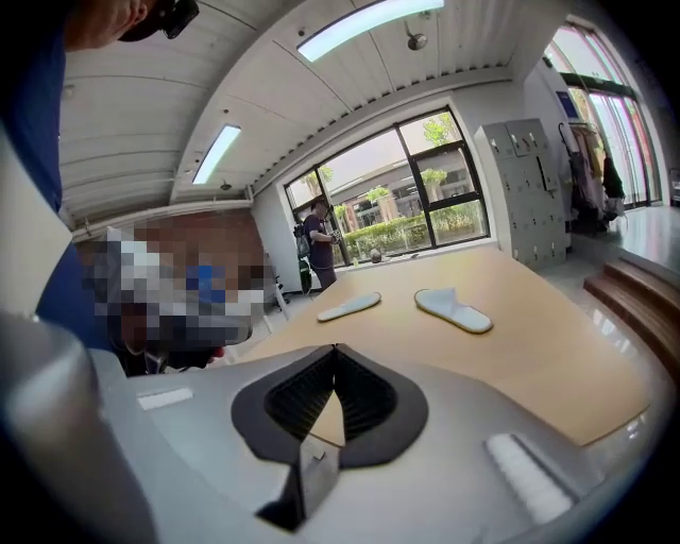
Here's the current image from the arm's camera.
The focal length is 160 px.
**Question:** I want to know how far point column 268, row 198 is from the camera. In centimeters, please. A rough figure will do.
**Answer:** Around 335 centimeters.

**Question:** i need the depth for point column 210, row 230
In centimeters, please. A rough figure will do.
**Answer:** Roughly 281 centimeters.

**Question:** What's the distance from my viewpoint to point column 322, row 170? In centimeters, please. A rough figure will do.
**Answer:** It's 290 centimeters away.

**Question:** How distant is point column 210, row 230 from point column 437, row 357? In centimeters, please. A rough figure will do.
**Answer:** 394 centimeters

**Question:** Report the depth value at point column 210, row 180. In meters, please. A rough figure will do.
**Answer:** Looks like 2.33 meters.

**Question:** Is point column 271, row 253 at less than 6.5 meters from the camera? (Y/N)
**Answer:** Y

